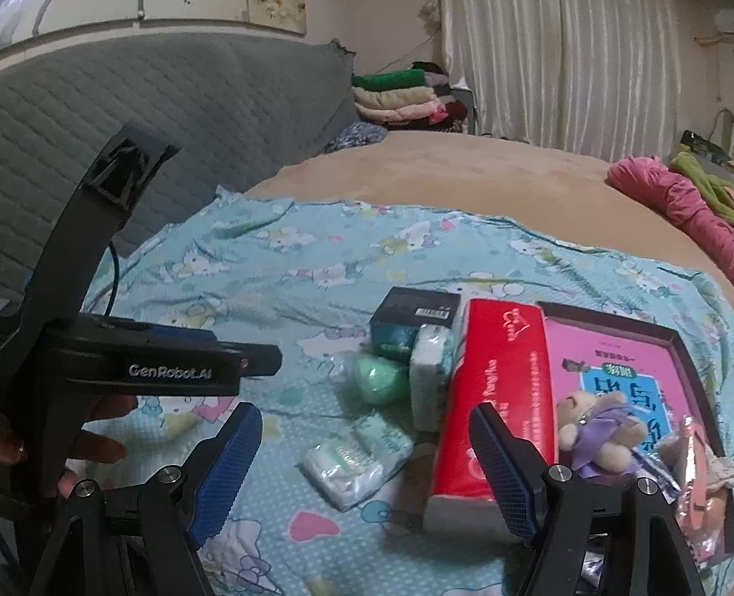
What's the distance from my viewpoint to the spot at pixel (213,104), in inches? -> 29.6 in
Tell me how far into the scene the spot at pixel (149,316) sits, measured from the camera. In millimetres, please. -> 409 mm
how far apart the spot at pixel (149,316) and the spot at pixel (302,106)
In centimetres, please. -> 113.5 cm
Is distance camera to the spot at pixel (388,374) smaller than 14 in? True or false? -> true
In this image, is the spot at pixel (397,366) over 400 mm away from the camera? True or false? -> false
